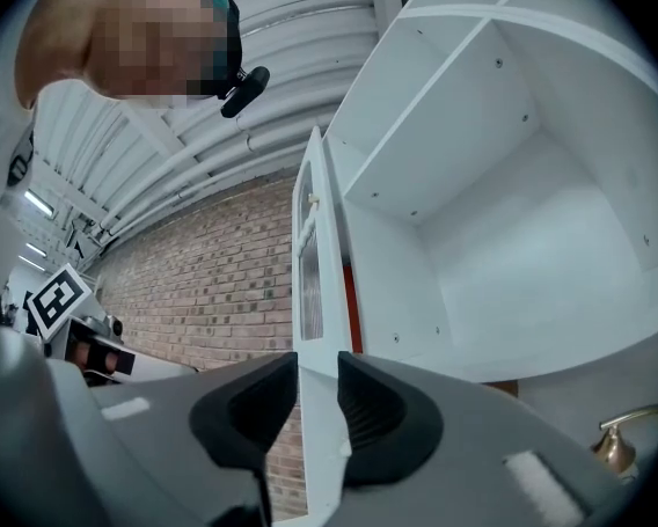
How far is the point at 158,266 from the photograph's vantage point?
1.083 meters

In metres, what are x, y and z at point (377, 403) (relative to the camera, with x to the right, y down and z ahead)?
(0.023, 0.064, 0.067)

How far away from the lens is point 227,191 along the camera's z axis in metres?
1.268

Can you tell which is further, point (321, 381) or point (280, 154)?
point (280, 154)

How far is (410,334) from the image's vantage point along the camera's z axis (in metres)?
0.272

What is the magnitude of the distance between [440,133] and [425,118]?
4.0cm

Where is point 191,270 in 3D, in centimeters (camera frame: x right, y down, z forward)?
(-91.9, 4.7, 97.5)

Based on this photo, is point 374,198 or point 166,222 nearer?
point 374,198

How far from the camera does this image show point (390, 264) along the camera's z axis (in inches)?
12.57

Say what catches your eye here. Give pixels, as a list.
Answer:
- brass fitting [615,451]

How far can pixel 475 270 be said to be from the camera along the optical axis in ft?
1.001

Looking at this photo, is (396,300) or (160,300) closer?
(396,300)

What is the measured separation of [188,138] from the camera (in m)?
1.083

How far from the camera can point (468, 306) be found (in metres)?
0.310

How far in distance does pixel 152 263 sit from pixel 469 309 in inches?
80.03

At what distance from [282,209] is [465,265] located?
0.977 meters

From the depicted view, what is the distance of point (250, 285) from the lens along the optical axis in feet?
2.759

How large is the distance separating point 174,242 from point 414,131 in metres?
1.713
